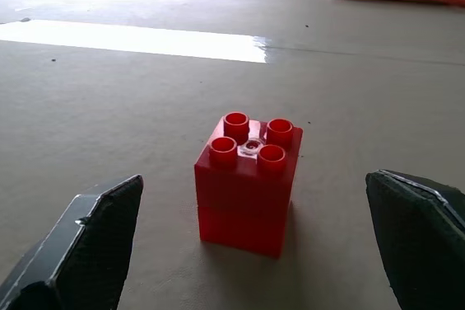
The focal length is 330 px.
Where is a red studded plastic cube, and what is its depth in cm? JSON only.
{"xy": [248, 185], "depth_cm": 11.3}
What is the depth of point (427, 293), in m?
0.068
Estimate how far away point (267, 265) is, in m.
0.127
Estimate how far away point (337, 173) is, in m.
0.162
